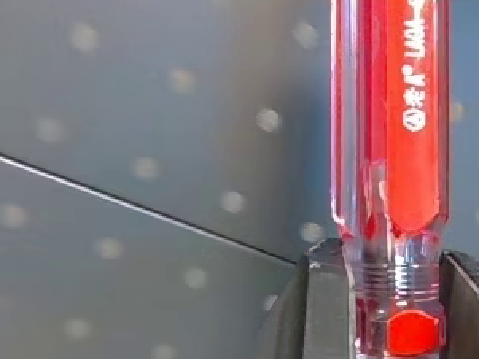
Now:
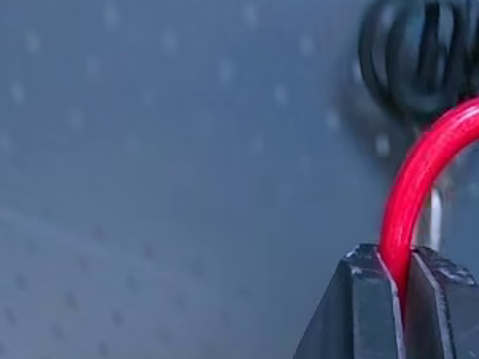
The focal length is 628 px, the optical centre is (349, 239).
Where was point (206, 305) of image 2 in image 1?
out of view
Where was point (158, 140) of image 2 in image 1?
out of view
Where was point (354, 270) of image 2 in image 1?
on the gripper
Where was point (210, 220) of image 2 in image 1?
out of view
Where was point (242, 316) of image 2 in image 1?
out of view
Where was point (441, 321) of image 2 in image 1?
on the gripper
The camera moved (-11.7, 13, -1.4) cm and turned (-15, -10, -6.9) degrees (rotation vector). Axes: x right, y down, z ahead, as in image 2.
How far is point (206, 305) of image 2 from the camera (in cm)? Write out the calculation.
Match in image 1: out of view, so can't triangulate
Depth by eye ≈ 31.4 cm
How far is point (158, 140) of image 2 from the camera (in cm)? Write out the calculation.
Match in image 1: out of view, so can't triangulate
Depth by eye ≈ 26.6 cm
